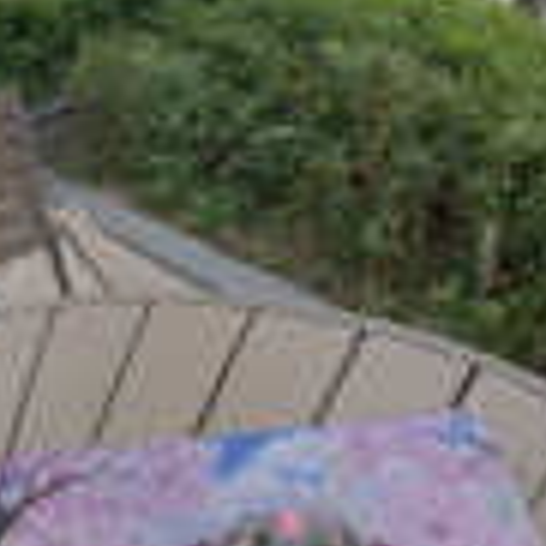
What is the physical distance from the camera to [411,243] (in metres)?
1.611

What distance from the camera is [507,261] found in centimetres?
140.7

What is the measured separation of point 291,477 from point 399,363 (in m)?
0.106

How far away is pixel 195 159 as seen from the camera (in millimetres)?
2213

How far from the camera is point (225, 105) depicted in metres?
2.214

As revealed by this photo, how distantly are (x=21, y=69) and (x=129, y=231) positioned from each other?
5.729 ft

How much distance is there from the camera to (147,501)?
0.220m

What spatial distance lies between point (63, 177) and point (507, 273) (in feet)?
7.585

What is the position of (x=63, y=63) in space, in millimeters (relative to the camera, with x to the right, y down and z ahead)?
(-1383, -1437, 3094)

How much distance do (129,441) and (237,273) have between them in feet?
5.003

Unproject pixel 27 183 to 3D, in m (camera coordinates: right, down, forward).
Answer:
(-0.407, -0.162, 0.801)

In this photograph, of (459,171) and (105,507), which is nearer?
(105,507)

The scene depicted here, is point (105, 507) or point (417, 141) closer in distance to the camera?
point (105, 507)

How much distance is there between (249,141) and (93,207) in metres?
0.785

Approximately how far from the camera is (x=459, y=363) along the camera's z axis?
30.0cm

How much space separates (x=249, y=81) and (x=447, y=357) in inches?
87.37

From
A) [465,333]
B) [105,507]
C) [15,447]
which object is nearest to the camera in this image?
[105,507]

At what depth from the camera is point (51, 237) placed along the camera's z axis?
0.822m

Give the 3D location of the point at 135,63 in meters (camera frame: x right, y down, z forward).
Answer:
(-0.624, -0.972, 2.203)

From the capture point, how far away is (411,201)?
1571 millimetres

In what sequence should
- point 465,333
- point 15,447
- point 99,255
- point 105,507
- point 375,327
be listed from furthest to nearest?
1. point 465,333
2. point 99,255
3. point 375,327
4. point 15,447
5. point 105,507

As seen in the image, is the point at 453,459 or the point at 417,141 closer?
the point at 453,459

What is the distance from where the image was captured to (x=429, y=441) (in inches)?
9.74
